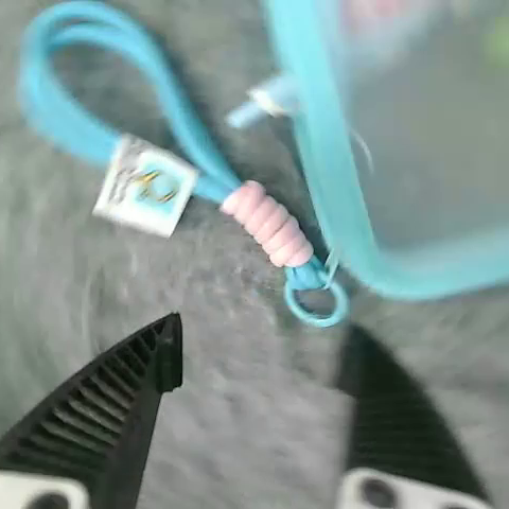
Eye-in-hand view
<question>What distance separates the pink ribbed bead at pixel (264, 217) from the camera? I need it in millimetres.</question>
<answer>172 mm.</answer>
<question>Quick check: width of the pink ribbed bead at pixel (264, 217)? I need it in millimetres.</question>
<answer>15 mm.</answer>
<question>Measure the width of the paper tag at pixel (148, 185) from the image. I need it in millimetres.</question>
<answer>31 mm.</answer>
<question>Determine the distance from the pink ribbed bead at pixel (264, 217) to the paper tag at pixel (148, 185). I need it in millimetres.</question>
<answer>45 mm.</answer>
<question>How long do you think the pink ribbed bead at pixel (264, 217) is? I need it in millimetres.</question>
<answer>37 mm.</answer>
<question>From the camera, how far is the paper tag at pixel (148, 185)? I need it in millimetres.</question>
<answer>177 mm.</answer>
